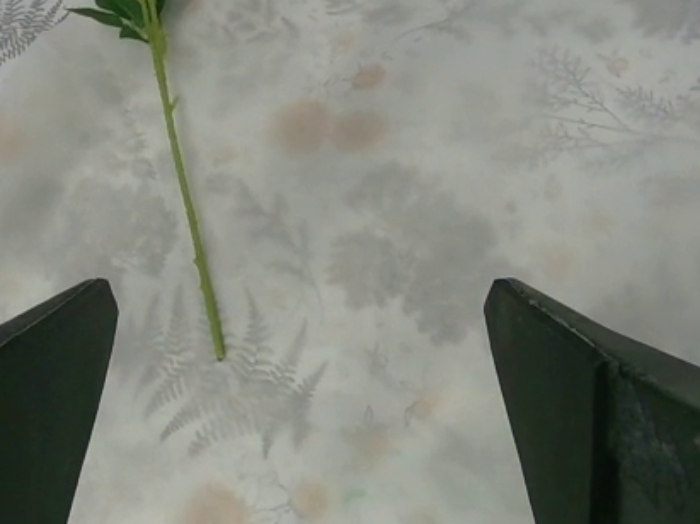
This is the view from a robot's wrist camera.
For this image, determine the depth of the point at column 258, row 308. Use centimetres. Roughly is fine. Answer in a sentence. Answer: I'd say 39 cm.
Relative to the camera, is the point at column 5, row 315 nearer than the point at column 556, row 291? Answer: no
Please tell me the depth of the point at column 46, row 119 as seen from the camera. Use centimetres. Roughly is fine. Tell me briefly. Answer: Depth: 50 cm.
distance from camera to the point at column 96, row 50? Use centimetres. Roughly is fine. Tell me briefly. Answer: 51 cm.
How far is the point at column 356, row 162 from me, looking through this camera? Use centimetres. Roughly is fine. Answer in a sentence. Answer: The camera is 40 cm from the point at column 356, row 162.
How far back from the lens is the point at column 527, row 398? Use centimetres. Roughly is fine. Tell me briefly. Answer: Close to 13 cm.
